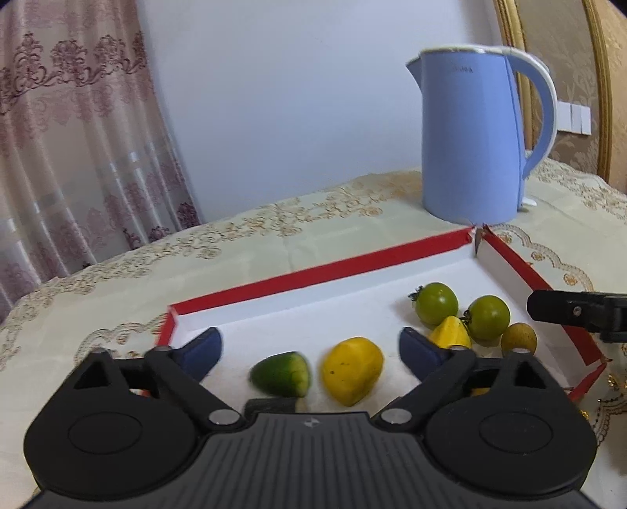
The camera sees the spot at pixel (281,148) at a depth of 40 inches.
The camera sees the spot at pixel (99,82) at a depth of 28 inches.
The camera sees the spot at pixel (445,79) at a depth of 11 inches.
The camera sees the spot at pixel (135,204) at a depth of 38 inches.
The camera sees the spot at pixel (306,217) at a depth of 18 inches.
The camera sees the spot at pixel (307,152) at a depth of 39 inches.
In this image, the depth of the spot at pixel (350,151) is roughly 38 inches.
Straight-line distance, the spot at pixel (99,82) to the spot at pixel (350,151): 39 inches.
